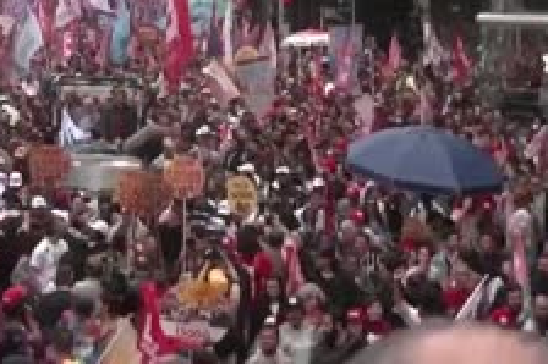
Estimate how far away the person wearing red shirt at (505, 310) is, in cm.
1304.7
